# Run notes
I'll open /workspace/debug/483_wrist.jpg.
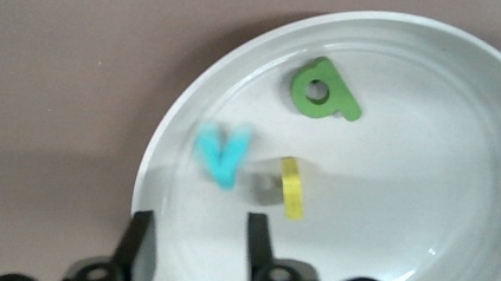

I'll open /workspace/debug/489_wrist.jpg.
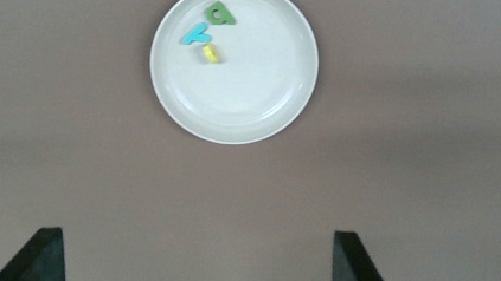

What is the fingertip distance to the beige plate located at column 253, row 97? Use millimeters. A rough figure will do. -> 412
